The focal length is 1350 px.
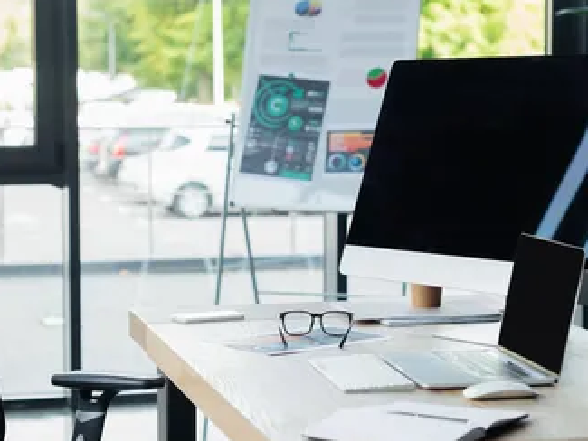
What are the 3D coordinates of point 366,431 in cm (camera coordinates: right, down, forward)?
(9, 27, 174)

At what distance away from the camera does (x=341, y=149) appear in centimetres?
479

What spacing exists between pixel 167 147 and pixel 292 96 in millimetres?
801

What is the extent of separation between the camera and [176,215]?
545 cm

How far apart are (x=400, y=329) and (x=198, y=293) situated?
117 inches

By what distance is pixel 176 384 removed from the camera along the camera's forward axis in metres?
2.37

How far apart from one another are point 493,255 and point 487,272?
32 millimetres

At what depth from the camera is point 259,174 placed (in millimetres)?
4790

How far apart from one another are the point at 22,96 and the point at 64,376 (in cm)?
284

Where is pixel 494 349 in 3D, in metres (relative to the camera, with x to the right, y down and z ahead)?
(0.36, 0.23, 2.41)

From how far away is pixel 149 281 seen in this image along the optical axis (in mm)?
5487

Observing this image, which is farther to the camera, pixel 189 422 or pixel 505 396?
pixel 189 422

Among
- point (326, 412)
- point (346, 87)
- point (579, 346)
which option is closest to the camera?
point (326, 412)

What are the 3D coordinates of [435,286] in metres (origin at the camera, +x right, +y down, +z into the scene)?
(0.28, 0.13, 2.66)

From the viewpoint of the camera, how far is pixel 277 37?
482 cm

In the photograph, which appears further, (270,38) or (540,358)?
(270,38)

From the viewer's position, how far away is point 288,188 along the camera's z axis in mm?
4782

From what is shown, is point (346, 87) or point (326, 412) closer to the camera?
point (326, 412)

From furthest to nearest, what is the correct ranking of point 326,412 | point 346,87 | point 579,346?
point 346,87 > point 579,346 > point 326,412

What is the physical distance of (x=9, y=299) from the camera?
17.7 ft

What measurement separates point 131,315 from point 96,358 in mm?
2613

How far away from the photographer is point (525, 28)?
18.7ft

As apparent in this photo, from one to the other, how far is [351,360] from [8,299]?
11.1ft
